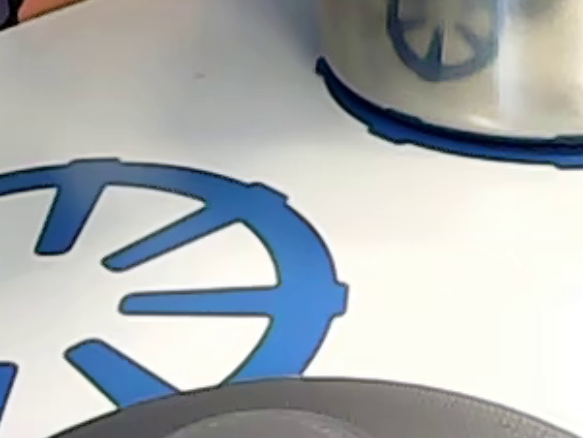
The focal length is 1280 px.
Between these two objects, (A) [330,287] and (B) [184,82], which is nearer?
(A) [330,287]

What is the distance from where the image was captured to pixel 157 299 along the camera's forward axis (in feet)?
0.641

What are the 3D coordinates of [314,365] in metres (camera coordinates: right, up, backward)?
(0.003, -0.020, -0.177)

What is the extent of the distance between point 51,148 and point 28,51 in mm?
55

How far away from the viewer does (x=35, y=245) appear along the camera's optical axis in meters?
0.214

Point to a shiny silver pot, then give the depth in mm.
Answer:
(518, 10), 211 mm

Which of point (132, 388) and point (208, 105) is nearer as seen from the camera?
point (132, 388)

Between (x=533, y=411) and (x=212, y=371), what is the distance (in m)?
0.045

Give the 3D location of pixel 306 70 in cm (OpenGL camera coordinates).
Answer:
(0.3, 3.1, -26.8)

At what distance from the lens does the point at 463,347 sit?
177mm

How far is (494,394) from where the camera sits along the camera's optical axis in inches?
6.60

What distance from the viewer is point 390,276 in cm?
19.5

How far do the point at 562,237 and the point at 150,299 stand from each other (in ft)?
0.214

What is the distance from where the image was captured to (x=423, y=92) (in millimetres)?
229

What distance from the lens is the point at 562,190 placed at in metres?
0.214

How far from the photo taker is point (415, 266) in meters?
0.197

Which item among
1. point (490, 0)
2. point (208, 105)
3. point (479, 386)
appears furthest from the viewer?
point (208, 105)

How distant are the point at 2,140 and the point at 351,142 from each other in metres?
0.071
